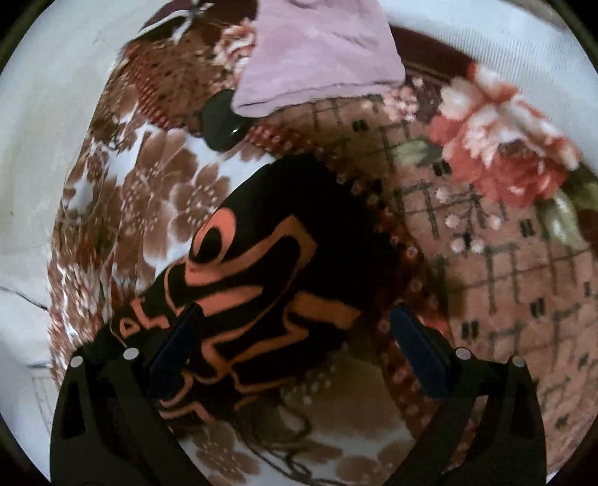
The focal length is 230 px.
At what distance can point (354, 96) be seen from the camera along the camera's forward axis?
17.0 cm

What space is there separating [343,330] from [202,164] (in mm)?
219

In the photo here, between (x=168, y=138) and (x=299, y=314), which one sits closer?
(x=299, y=314)

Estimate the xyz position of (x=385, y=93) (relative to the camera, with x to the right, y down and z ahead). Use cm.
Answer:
(7.6, -13.0, 15.8)

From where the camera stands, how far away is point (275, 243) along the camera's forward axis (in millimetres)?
143

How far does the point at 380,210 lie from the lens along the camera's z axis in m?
0.150

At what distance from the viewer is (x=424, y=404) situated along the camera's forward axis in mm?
104

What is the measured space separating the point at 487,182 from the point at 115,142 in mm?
554

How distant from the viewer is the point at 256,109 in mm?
209

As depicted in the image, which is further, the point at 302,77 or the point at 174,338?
the point at 302,77

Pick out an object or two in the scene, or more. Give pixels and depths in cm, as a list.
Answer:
- pink garment (318,56): 16.8 cm
- patterned blanket (486,243): 11.3 cm
- bedspread (156,195): 25.0 cm

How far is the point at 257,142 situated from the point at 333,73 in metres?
0.100

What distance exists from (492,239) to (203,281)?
0.688ft

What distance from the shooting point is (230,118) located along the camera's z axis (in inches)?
8.82

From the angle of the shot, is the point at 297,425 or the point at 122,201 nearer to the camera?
the point at 297,425

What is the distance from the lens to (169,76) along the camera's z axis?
266 millimetres

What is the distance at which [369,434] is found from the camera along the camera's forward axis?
0.117m

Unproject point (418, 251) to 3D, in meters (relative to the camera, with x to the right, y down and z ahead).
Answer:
(0.078, 0.006, 0.134)
